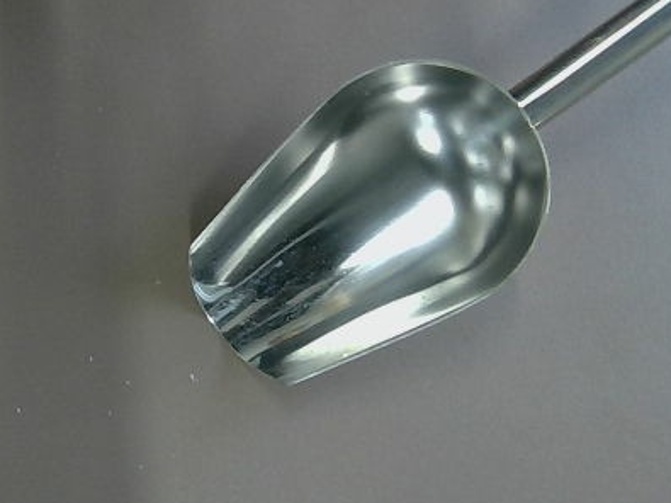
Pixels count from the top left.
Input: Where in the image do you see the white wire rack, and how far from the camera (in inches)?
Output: no white wire rack visible
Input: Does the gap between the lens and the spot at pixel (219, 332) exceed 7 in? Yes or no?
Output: yes
